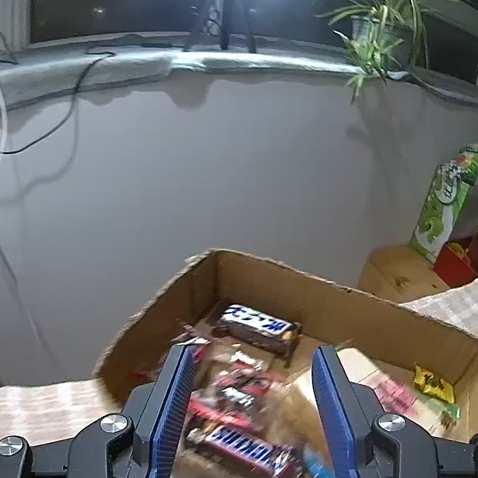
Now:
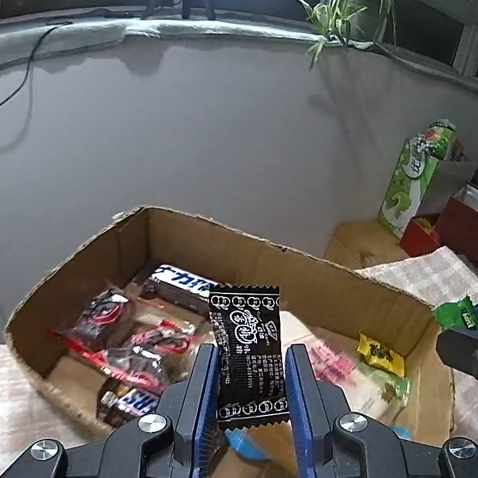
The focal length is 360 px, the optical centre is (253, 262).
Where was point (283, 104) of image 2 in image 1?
[323, 135]
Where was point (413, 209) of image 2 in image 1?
[446, 234]
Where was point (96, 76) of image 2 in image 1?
[143, 109]
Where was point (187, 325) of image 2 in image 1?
[260, 362]
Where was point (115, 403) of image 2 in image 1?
[203, 439]
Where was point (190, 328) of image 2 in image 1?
[263, 365]
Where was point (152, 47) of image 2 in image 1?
[197, 81]
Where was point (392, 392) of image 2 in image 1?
[449, 419]
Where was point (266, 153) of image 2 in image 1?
[307, 183]
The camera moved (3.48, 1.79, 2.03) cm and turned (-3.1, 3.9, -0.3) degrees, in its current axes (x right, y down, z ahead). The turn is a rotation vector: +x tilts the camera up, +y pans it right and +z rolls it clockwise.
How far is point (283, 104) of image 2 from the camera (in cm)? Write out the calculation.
In image 1: (323, 135)
Lens distortion: too large to triangulate
Depth by eye ≈ 61.3 cm
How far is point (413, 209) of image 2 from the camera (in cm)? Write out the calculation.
In image 1: (446, 234)
Lens distortion: too large to triangulate
Depth by eye ≈ 81.1 cm
